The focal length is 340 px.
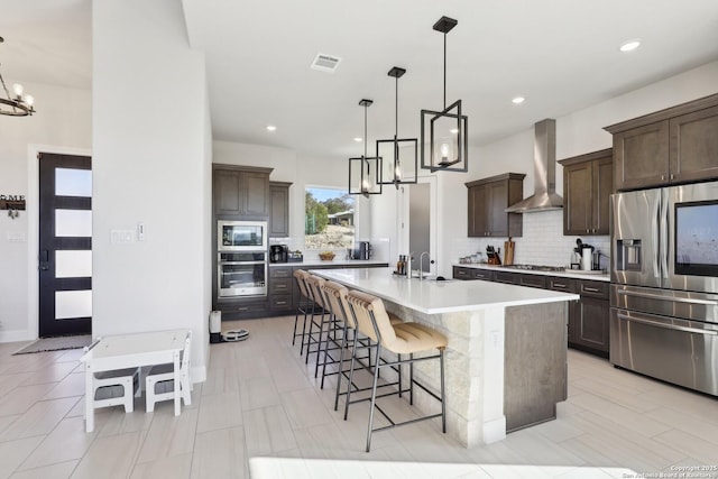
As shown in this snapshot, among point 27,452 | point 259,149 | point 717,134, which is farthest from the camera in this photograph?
point 259,149

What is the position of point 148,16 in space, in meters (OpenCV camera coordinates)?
(-1.81, -1.92, 2.97)

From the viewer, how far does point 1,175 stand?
4242 mm

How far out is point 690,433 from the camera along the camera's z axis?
2.34m

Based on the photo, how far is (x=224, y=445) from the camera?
219 cm

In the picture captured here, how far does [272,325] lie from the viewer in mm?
5305

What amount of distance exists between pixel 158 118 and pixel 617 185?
448 centimetres

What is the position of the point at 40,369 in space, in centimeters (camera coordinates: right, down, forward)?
(-316, 129, 343)

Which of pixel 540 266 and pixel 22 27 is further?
pixel 540 266

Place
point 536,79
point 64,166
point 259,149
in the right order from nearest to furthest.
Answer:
point 536,79, point 64,166, point 259,149

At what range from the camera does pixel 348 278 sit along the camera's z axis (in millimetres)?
3566

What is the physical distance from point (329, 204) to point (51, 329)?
475cm

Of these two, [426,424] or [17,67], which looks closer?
[426,424]

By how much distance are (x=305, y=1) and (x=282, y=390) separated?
10.1ft

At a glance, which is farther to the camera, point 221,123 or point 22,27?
point 221,123

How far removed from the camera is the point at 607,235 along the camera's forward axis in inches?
161

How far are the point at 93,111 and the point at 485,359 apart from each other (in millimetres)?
3578

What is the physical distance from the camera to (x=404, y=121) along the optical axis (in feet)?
16.3

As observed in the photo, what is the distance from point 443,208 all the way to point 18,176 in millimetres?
5975

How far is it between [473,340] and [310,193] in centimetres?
541

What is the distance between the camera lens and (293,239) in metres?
6.62

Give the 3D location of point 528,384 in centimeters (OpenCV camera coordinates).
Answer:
(119, 101, 241)

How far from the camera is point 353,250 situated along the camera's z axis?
24.1ft
